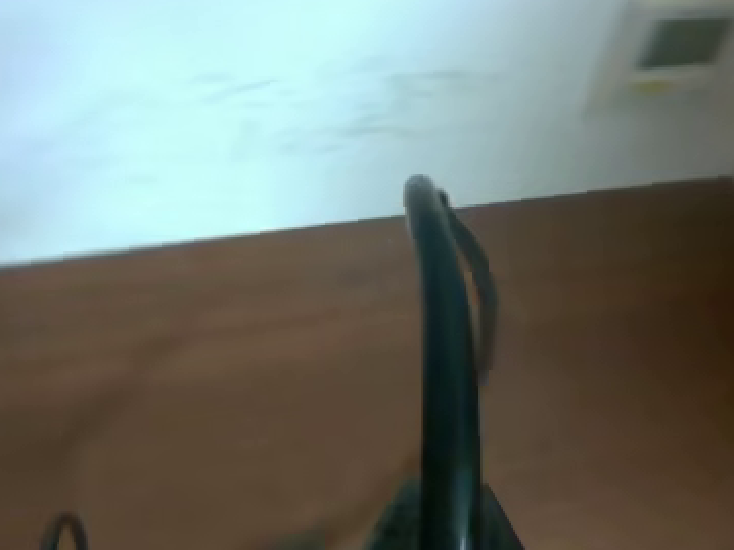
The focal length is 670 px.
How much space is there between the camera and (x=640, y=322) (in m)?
0.655

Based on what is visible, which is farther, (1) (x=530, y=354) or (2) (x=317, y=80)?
(1) (x=530, y=354)

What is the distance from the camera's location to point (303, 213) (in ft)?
2.261

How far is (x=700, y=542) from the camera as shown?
53.6 cm

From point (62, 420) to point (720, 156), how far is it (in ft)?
2.389

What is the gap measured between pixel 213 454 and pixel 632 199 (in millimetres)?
525

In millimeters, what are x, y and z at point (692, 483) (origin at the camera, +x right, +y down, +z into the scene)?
(293, 188, 563)

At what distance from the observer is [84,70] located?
1.671ft

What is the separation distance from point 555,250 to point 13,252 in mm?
533

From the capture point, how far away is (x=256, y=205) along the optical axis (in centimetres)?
66.5

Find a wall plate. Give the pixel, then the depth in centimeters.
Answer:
[683, 37], 56.0 centimeters

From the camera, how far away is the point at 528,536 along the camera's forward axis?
54.0 cm

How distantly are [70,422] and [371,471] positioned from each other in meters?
0.257

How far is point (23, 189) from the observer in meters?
0.598

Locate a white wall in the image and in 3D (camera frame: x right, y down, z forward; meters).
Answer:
[211, 78], at (-0.118, -0.152, 0.532)

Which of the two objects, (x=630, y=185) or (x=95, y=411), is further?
(x=630, y=185)

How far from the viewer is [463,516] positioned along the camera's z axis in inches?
3.00

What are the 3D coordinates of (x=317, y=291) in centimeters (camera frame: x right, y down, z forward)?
(-4.6, 1.6, 66.9)

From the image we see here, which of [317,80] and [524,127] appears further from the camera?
[524,127]
